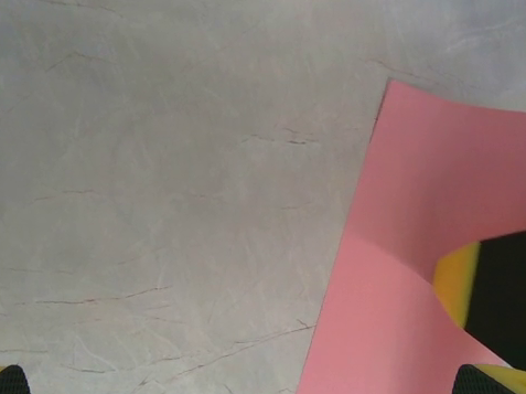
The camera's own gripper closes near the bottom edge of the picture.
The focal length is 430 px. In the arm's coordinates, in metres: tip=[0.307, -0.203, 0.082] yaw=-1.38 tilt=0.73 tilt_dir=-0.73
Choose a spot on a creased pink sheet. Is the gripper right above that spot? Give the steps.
Creased pink sheet: at (455, 173)
Where the gripper would land: (126, 324)
Error right in the image ≈ 0.193 m
Error up in the image ≈ 0.059 m
Image right, in the arm's axes = (cos(yaw), sin(yaw)) = (cos(-1.38), sin(-1.38)) = (0.190, -0.982)
Image up, in the arm's axes = (-sin(yaw), cos(yaw)) = (0.982, 0.190)
Move = error right · image right + error up · image up = 0.193 · (0.190, -0.982) + 0.059 · (0.982, 0.190) = (0.095, -0.178) m
Target = tip + move = (0.307, -0.203) + (0.095, -0.178) = (0.402, -0.381) m
Length of the move = √(0.095² + (-0.178)²) = 0.202 m
Lined up (within 0.02 m)? 0.202 ≥ 0.02, so no
